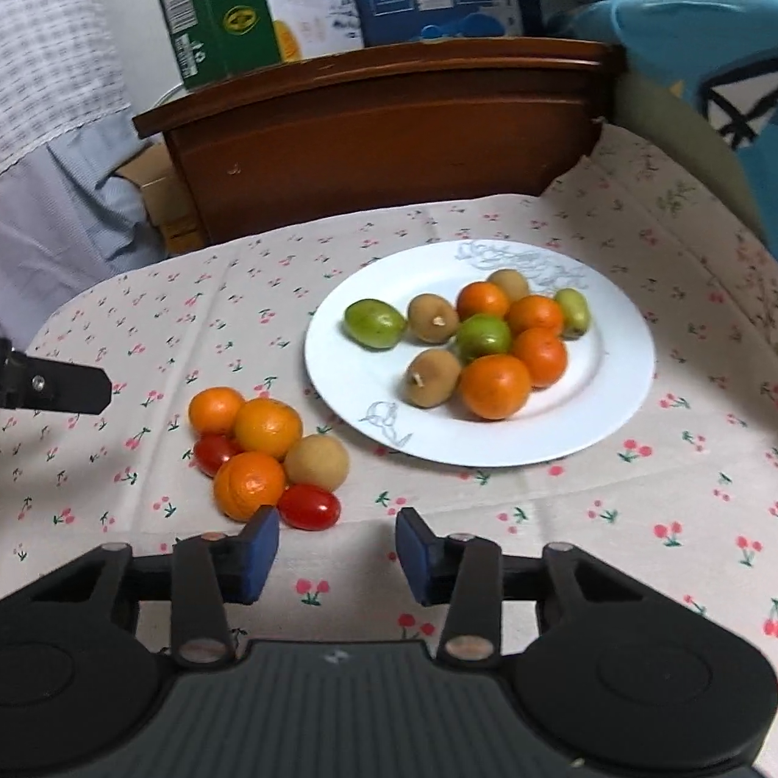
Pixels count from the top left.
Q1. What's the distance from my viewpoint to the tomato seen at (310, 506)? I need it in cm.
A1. 18.5

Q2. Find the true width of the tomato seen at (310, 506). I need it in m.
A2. 0.019

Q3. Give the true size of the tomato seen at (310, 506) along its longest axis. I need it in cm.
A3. 2.7

